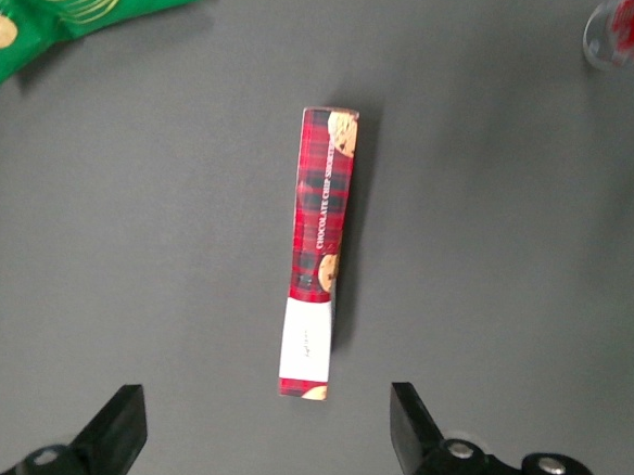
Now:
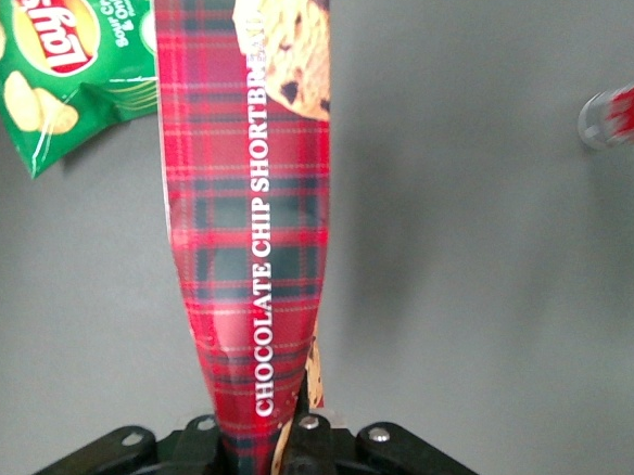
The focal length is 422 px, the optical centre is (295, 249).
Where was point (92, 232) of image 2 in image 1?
[55, 158]
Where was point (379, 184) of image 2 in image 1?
hidden
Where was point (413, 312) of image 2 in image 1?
[381, 248]
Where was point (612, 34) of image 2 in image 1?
out of view
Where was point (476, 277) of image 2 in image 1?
[450, 212]
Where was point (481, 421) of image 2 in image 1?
[448, 360]
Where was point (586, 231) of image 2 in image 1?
[578, 164]
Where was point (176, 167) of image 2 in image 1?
moved
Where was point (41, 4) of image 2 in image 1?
out of view
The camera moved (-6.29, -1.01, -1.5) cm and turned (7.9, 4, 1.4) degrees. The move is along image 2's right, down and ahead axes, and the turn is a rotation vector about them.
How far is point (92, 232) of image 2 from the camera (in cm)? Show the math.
In image 1: (55, 158)
Lens distortion: small
Corrected for the turn = (55, 158) rotated by (-7.9, -4, -1.4) degrees = (18, 221)
Shift in x = 18 − 92 = -74 px
Pixels from centre = 18 − 295 = -277 px
Depth = (focal length × move right − pixels from centre × move ahead) / shift = (422 × (-6.29) − (-277) × (-1.5)) / (-74) = (-2654.38 − 415.5) / (-74) = -3069.88 / (-74) = 41.5 cm
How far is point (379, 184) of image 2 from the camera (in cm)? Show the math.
In image 1: hidden, so can't triangulate
Depth by eye ≈ 40.4 cm
